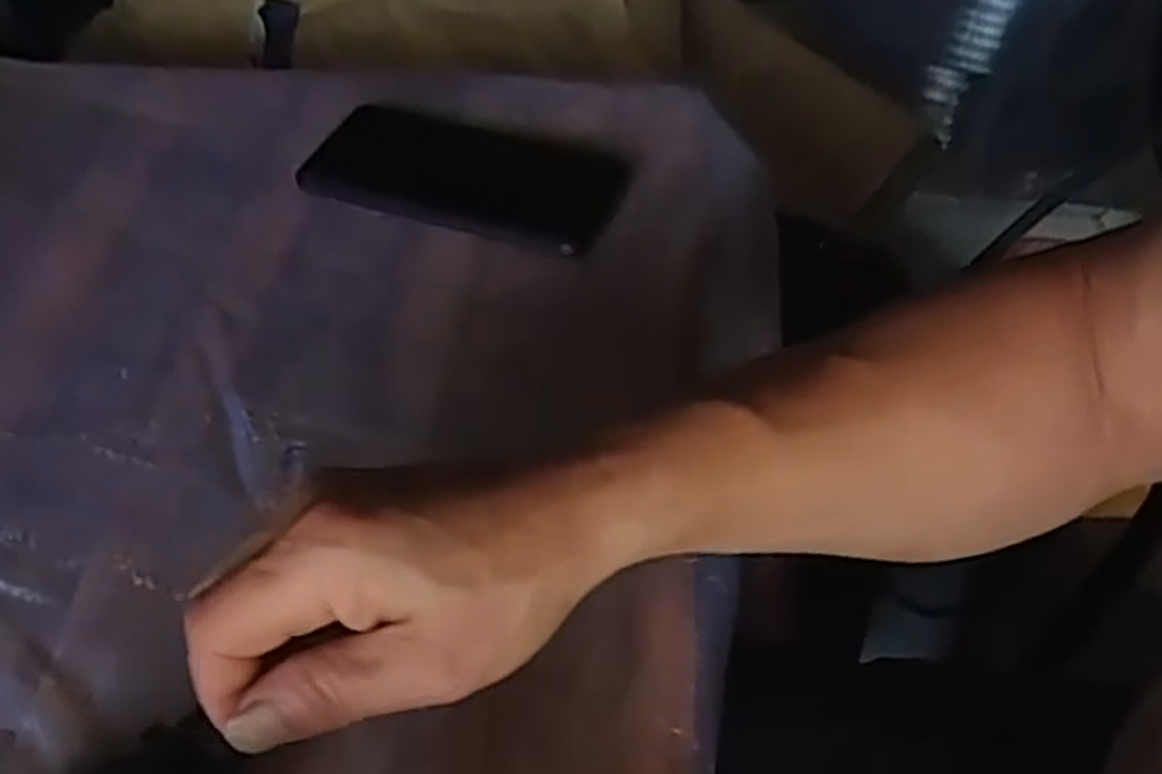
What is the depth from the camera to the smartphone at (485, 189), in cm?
51.6
